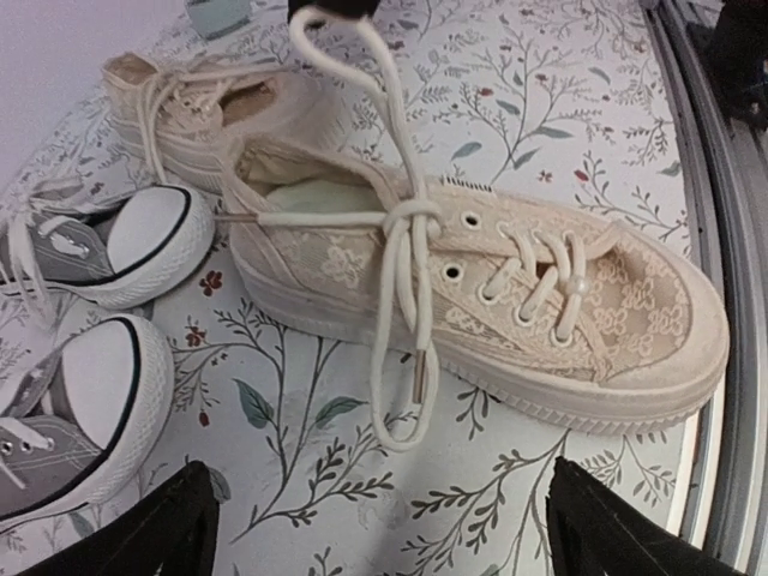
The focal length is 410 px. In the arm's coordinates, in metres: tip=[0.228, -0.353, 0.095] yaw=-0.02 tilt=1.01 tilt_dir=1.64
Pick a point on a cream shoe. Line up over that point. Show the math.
Cream shoe: at (550, 305)
Where the gripper would land: (409, 498)
Gap right in the image ~ 0.060 m
Gap up in the image ~ 0.064 m
Image right, in the arm's axes = (cos(yaw), sin(yaw)) = (cos(-0.02), sin(-0.02)) = (1.000, -0.020)
Image up, in the arm's axes = (-sin(yaw), cos(yaw)) = (0.020, 1.000)
Move = gap right * image right + gap up * image up = 0.060 * (1.000, -0.020) + 0.064 * (0.020, 1.000) = (0.061, 0.063) m
Goal = tip + move = (0.228, -0.353) + (0.061, 0.063) = (0.289, -0.290) m
Distance to move = sqrt(0.061**2 + 0.063**2) = 0.088 m
Lined up already (within 0.02 m)? 0.088 >= 0.02, so no
